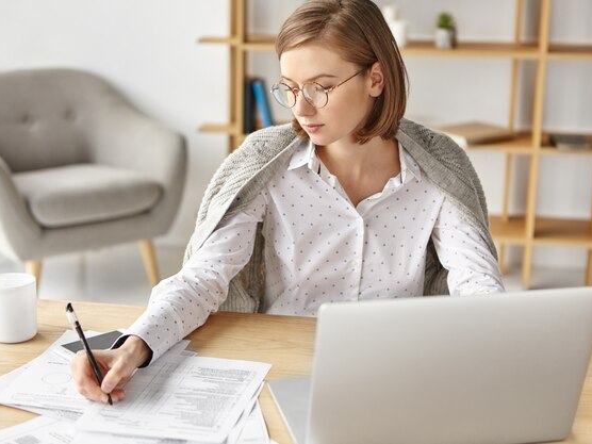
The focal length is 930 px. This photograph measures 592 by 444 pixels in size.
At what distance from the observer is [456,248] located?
1764 mm

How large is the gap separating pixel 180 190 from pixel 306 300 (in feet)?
6.06

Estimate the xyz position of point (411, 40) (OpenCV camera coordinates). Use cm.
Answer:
(47, -74, 383)

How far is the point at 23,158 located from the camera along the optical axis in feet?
12.2

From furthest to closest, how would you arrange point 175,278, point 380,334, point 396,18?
point 396,18, point 175,278, point 380,334

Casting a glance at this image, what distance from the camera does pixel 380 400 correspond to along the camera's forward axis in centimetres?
114

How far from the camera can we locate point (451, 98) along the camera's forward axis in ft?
12.8

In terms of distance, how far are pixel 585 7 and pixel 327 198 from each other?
7.80 ft

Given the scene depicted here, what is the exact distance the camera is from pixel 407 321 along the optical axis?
3.66 feet

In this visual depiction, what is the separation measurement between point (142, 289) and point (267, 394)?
239cm

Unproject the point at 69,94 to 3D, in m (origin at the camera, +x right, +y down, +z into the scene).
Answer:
(-0.93, -0.52, 3.84)

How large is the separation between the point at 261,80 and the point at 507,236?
116cm

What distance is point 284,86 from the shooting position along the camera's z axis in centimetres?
164

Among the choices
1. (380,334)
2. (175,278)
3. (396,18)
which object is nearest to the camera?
(380,334)

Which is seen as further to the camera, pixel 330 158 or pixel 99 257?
pixel 99 257

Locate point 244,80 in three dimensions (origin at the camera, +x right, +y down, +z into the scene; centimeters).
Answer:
(-21, -57, 377)

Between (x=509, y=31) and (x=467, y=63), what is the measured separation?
0.68 ft

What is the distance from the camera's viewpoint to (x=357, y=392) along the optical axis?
1.13 m

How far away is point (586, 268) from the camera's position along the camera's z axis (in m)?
3.93

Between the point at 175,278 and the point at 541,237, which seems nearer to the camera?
the point at 175,278

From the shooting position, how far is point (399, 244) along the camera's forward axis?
1815 mm

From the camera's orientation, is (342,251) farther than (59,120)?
No

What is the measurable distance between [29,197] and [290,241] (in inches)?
67.6
